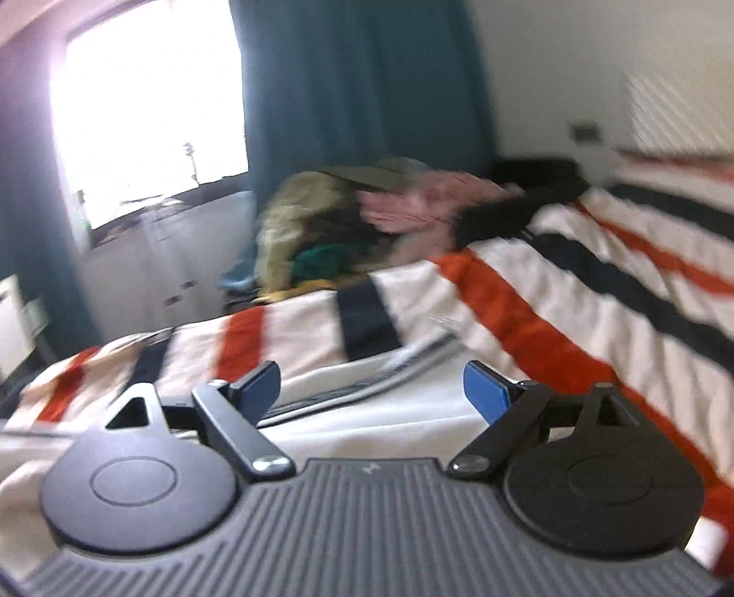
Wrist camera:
- Compute the depth of the spot at x=518, y=363 in camera coordinates. I need it in m. No need to be exact. Return JSON.
- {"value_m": 0.4}
- camera to the spot at x=627, y=243 distance pls
I need it in m. No need to be exact. Return JSON.
- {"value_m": 0.5}
- How far is the spot at x=294, y=184 away from the spot at x=325, y=237? I need it in m. No need to be exact. Return JSON.
- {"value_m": 0.4}
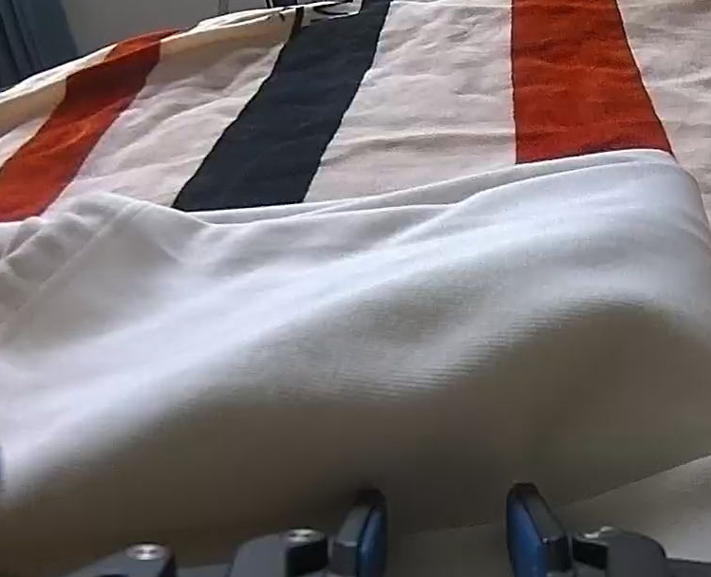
- Compute the depth of the spot at x=510, y=55 in camera coordinates. I need it in m. No need to be exact. Return JSON.
- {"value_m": 0.5}
- How far is the spot at x=465, y=432 away from the spot at x=325, y=133? I need it in m. No need to be exact. Return JSON.
- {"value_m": 0.3}
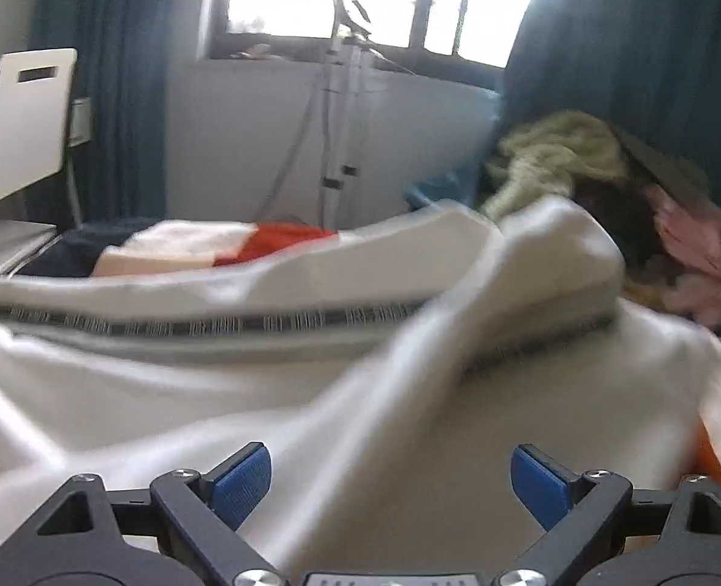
- Compute the depth of the spot at x=354, y=175 in camera coordinates. I need it in m. No need to be exact. Return JSON.
- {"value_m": 1.5}
- How far is the spot at x=662, y=298 away from the spot at x=354, y=175? I need it in m. No need to be exact. Return JSON.
- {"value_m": 1.0}
